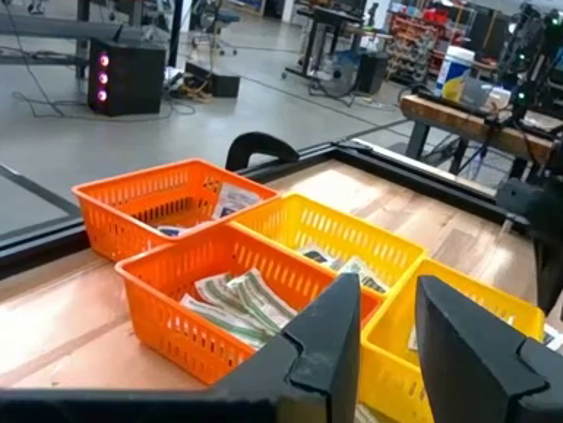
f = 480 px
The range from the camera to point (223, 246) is 0.41 meters.
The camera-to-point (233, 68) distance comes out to 4.18 meters.
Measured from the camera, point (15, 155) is 2.27 meters away.
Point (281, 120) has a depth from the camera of 3.32 meters.
